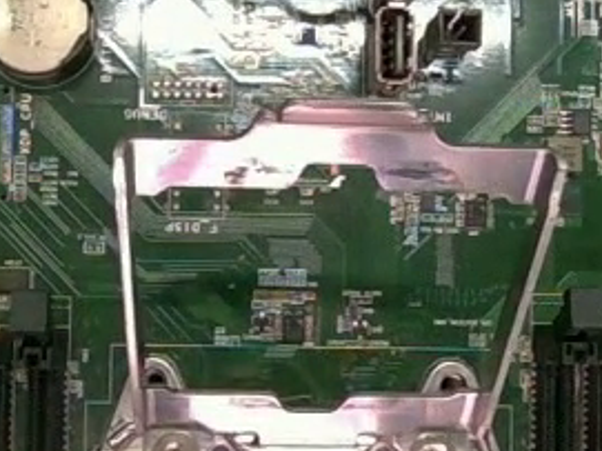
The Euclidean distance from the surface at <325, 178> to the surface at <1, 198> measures 6.1 cm.
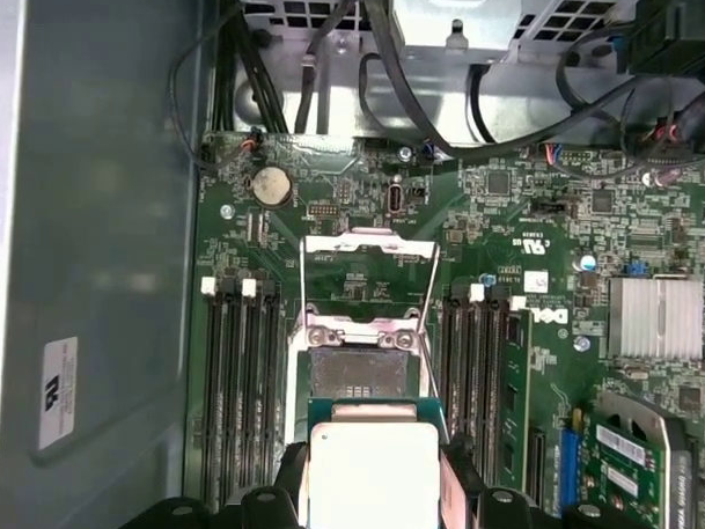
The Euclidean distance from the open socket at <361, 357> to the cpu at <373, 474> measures 9.6 cm.
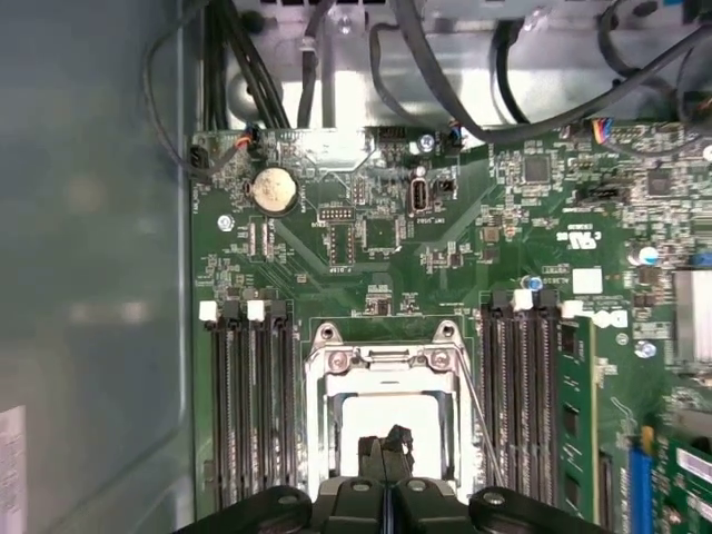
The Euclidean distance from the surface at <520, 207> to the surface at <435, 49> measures 9.2 cm.
